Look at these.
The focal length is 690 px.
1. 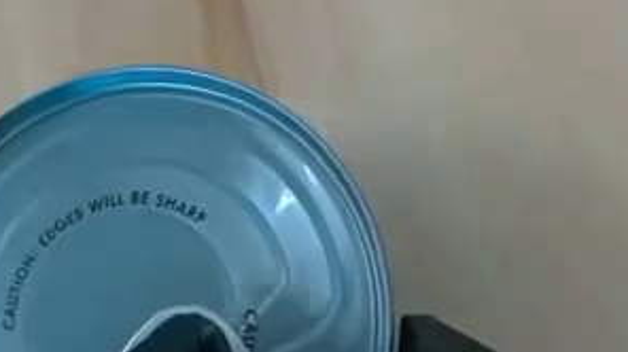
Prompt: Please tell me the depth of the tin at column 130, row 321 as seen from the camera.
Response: Estimated at 10.9 cm.

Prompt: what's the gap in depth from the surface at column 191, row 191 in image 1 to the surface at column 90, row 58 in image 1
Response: It's 3.6 cm deeper.

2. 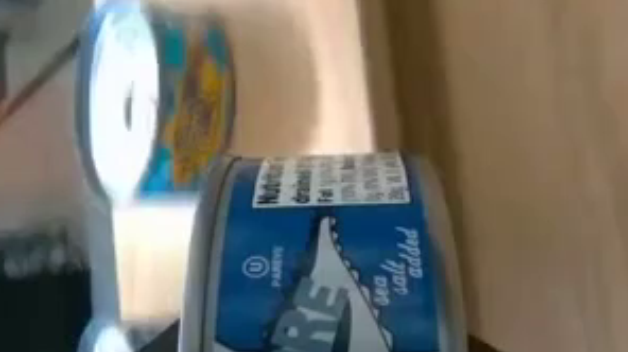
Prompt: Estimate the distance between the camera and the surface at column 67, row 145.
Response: It's 290.2 cm away.

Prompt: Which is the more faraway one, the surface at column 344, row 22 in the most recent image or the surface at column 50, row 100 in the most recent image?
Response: It's the surface at column 50, row 100 in the most recent image.

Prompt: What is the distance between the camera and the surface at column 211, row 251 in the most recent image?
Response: Looks like 8.4 cm.

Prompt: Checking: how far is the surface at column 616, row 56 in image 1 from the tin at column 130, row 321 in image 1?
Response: 10.3 cm

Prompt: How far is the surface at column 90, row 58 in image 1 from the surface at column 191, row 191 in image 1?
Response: My estimate is 5.4 cm.

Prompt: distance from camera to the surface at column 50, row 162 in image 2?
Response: Its depth is about 306.7 cm.

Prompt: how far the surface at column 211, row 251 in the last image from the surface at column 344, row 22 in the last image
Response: 15.2 cm or so.

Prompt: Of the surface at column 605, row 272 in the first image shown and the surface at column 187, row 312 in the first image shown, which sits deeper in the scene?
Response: Probably the surface at column 605, row 272 in the first image shown.

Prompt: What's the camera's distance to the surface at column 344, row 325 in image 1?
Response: It's about 10.6 cm away.

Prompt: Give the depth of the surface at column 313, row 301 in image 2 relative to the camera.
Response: The depth is 7.9 cm.

